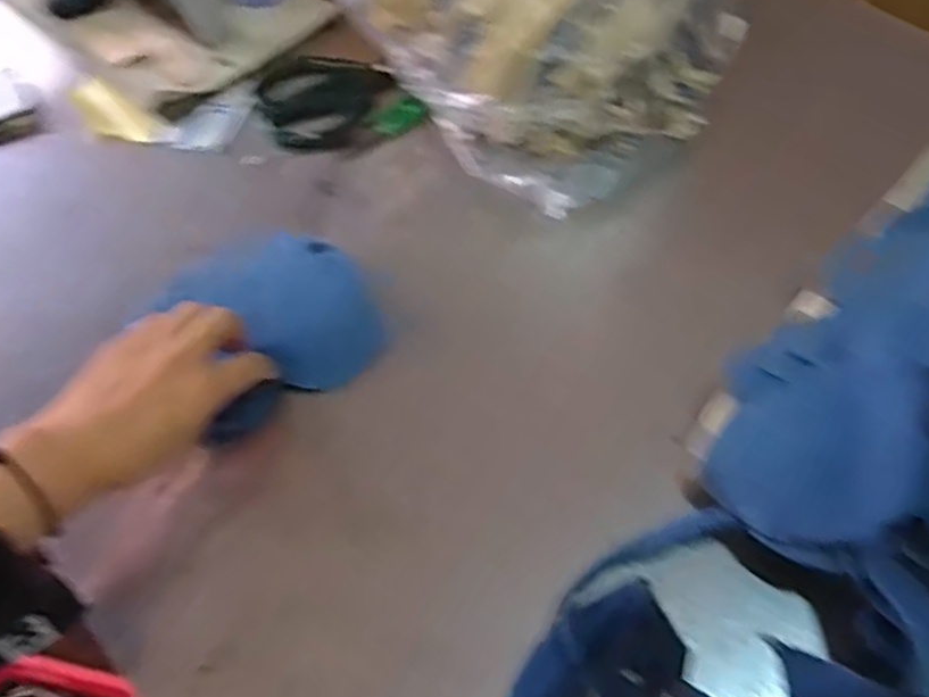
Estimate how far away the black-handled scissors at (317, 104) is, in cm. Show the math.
Opposite edges: (255, 89), (395, 89)
True size parallel to the image plane: about 12.3 cm
Size in the image = 395 - 255 = 140 px
Focal length: about 780 px
Depth = focal length * true size / size in the image = 780 * 12.3 / 140 = 68.5 cm
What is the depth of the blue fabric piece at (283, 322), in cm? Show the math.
Opposite edges: (206, 432), (387, 340)
True size parallel to the image plane: about 14.0 cm
Size in the image = sqrt((387 - 206)^2 + (432 - 340)^2) = 203 px
Depth = focal length * true size / size in the image = 780 * 14.0 / 203 = 53.8 cm
